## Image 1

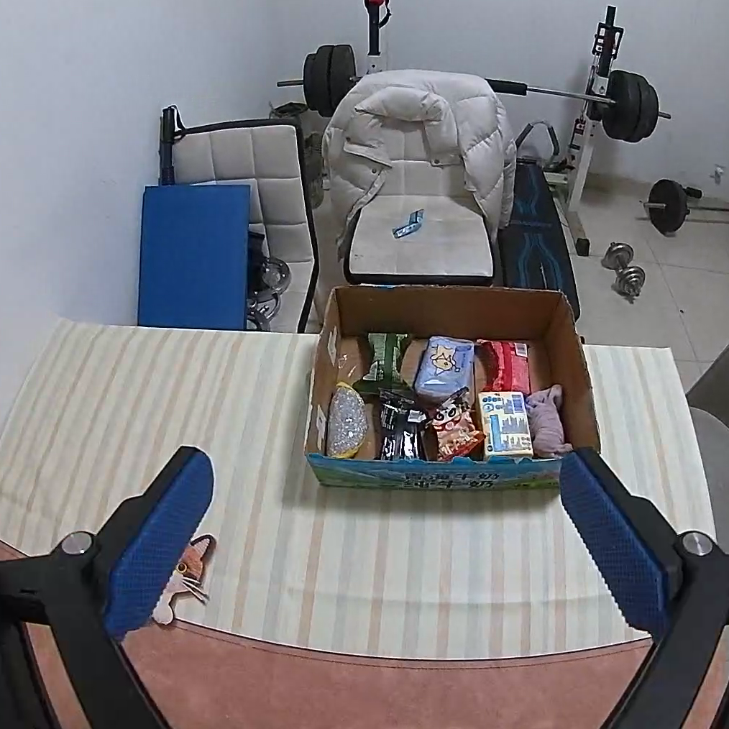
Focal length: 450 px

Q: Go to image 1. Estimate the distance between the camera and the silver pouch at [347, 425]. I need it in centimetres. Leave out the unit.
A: 54.2
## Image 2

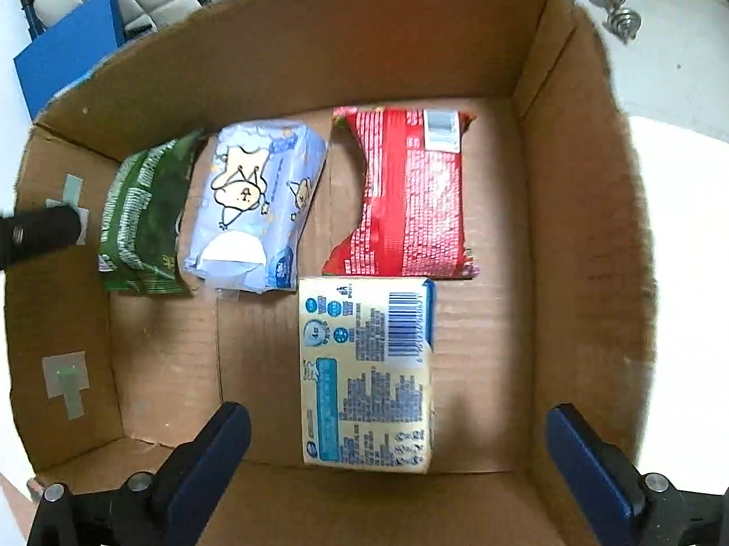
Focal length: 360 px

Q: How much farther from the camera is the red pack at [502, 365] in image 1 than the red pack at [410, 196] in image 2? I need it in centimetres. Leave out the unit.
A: 40.8
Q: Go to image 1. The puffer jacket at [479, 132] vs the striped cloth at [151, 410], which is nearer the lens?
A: striped cloth
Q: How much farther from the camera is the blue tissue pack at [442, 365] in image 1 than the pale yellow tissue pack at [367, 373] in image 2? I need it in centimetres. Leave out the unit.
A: 43.0
